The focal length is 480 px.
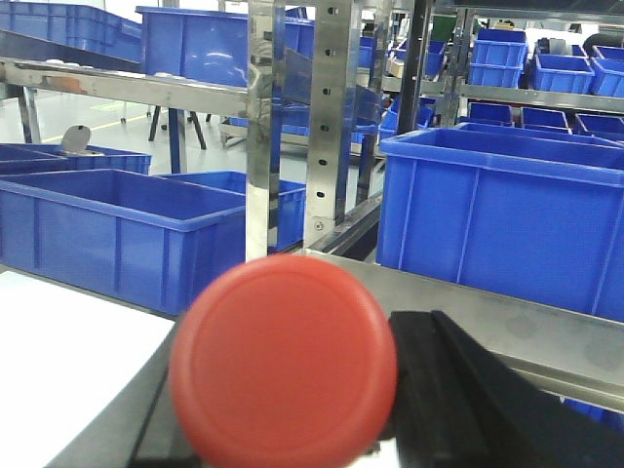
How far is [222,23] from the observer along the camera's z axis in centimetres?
107.1

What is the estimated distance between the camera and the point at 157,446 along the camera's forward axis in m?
0.076

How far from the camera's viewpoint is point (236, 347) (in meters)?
0.083

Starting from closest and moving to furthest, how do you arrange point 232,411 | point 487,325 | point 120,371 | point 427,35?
point 232,411
point 487,325
point 120,371
point 427,35

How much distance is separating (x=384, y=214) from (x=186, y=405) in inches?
19.87

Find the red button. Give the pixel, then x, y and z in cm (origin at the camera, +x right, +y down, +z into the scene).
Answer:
(283,355), at (-0.5, 2.3, 8.3)

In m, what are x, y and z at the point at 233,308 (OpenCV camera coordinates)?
(-0.014, 0.016, 0.086)

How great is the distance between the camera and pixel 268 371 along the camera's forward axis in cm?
8.1

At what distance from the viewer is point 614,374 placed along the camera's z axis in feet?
1.652

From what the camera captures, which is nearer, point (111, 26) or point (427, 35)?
point (427, 35)

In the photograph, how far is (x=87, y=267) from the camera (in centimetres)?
87.4

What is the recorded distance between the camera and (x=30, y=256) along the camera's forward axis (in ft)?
3.016

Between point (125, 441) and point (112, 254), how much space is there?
83.3cm

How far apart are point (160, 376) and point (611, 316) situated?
0.538 m

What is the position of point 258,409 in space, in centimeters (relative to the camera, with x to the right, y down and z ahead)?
(-0.8, 3.1, 7.8)

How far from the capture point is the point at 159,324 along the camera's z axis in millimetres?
722

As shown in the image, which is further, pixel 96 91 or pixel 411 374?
pixel 96 91
